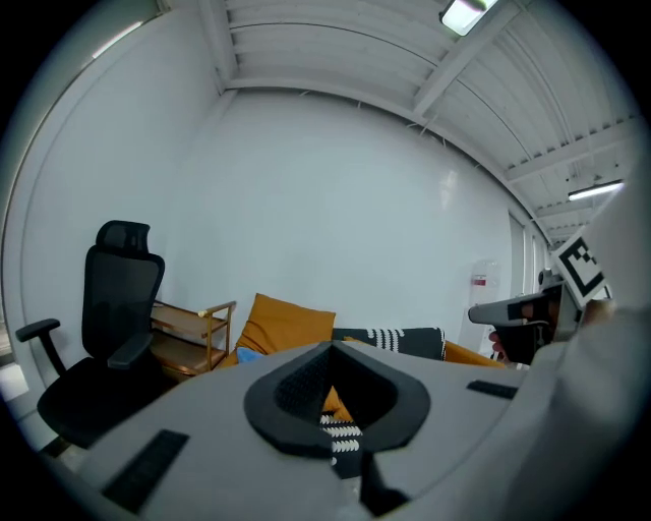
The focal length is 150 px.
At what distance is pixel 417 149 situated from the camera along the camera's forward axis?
4.049ft

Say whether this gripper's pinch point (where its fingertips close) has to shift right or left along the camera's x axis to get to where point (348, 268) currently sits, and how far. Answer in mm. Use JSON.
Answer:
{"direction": "right", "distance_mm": 132}

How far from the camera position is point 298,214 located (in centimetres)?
101.1

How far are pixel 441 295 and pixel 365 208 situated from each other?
39.70 inches

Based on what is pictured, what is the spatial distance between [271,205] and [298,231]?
0.883ft

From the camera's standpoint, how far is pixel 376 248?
108.4 cm

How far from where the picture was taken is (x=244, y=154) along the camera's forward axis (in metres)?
0.970

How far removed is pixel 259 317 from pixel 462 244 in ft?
6.038

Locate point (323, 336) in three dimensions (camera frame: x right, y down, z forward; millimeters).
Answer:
(-22, 419, 812)

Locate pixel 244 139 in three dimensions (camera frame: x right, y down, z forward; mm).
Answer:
(-678, -993, 974)

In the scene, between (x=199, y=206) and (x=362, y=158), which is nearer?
(x=199, y=206)

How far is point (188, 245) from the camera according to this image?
869 millimetres

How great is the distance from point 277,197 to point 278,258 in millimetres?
425

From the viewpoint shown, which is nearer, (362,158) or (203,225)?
(203,225)

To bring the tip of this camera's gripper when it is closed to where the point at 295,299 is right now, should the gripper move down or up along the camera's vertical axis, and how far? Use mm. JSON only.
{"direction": "down", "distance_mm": 195}

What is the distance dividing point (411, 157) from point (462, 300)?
148.1 centimetres

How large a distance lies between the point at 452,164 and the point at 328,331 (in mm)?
2144

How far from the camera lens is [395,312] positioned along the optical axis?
3.538 ft

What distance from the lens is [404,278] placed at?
3.634 feet

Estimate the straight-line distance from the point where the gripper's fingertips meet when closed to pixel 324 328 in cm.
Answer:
81.7

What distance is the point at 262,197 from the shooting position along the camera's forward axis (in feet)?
3.210

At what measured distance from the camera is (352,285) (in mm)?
1039

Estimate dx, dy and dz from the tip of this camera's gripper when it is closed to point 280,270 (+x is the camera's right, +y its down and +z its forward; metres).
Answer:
(-0.316, 0.003, 0.862)

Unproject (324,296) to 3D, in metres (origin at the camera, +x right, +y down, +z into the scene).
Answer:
(-0.019, 0.233, 1.005)
